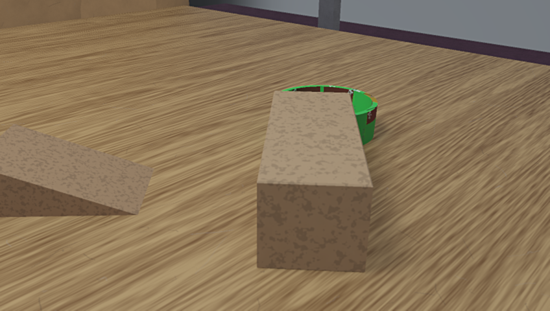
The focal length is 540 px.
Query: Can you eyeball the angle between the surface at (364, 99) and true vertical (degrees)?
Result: about 2°
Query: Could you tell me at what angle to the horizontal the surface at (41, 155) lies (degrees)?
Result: about 21°
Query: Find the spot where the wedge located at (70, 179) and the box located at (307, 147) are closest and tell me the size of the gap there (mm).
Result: about 74 millimeters
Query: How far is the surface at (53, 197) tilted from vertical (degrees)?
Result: about 0°
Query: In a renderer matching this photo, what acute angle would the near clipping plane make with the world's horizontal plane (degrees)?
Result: about 66°
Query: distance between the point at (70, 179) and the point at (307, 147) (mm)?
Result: about 146 millimeters
